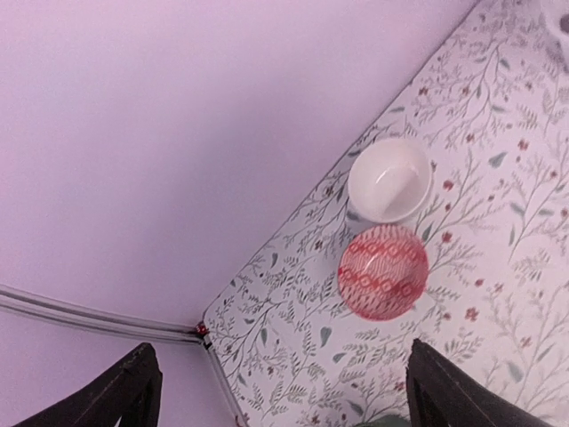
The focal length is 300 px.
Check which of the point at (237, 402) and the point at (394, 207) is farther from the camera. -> The point at (237, 402).
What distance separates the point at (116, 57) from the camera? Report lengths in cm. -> 26.8 cm.
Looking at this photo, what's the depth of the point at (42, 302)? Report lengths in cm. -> 37.9 cm.
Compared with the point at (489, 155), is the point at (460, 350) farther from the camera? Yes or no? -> No.
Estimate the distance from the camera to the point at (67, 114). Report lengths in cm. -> 27.4 cm.
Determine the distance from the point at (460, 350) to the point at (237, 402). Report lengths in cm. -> 38.2 cm.
